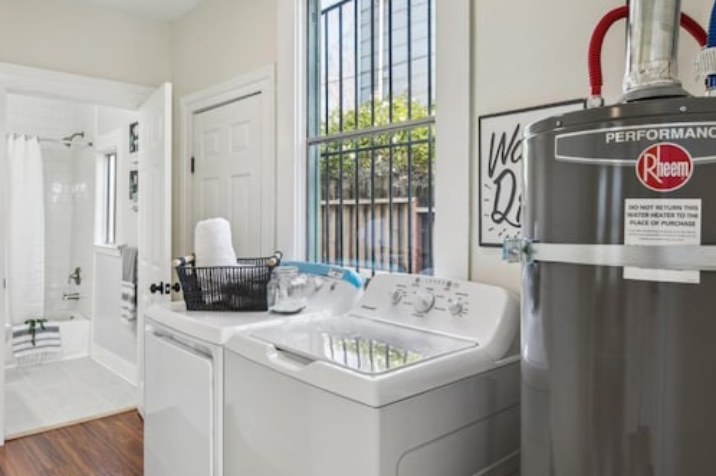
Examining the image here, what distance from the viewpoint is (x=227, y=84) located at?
285 cm

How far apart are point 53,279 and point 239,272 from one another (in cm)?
387

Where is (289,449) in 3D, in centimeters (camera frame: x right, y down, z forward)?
(-17, 52, 125)

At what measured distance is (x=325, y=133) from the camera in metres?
2.44

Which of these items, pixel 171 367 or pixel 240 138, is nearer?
pixel 171 367

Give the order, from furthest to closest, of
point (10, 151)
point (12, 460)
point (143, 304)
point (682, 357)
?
point (10, 151)
point (143, 304)
point (12, 460)
point (682, 357)

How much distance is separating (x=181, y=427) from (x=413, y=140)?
4.50 ft

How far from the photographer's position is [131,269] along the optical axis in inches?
148

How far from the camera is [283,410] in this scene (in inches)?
50.2

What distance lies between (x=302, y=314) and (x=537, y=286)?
3.35 ft

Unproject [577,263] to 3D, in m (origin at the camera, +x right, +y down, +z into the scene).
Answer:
(0.37, 0.04, 0.87)

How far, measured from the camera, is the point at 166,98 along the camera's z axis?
277cm

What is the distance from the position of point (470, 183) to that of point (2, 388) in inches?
112

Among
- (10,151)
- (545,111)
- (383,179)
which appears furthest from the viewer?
(10,151)

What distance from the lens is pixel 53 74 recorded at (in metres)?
2.96

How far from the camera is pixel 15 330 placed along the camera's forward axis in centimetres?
417

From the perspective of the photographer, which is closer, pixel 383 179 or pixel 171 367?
pixel 171 367

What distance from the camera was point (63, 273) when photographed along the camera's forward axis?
4.85m

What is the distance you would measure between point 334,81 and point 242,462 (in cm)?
171

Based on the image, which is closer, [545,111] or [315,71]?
[545,111]

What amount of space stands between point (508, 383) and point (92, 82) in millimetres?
3038

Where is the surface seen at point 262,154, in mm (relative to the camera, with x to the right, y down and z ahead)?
(-513, -447, 2664)

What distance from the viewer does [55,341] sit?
14.1ft
